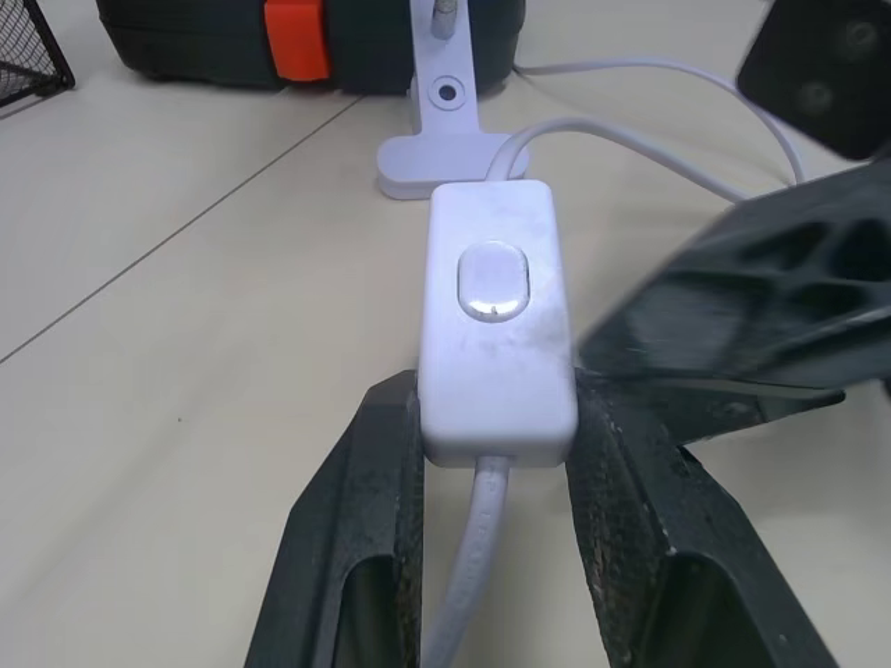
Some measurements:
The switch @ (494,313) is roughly 12 millimeters across.
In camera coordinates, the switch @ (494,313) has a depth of 89 millimeters.
